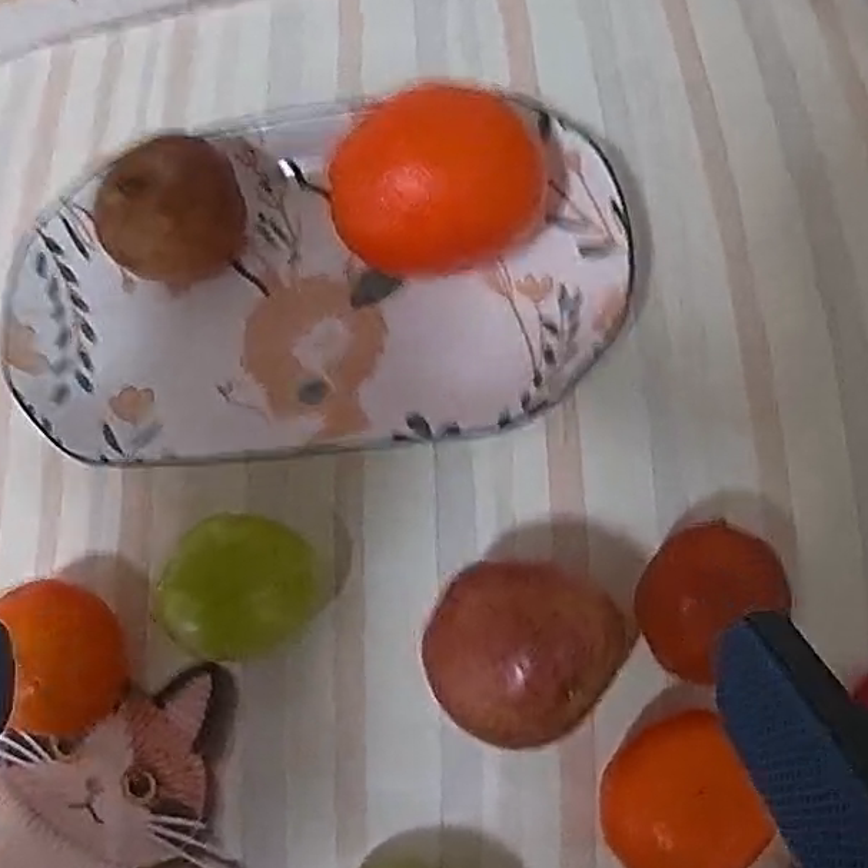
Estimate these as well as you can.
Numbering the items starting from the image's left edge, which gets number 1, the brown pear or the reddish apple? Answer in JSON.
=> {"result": "the brown pear"}
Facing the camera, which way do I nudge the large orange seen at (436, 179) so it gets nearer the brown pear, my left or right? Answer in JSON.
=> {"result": "right"}
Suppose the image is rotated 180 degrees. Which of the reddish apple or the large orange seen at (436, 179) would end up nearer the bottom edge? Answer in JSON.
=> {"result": "the large orange"}
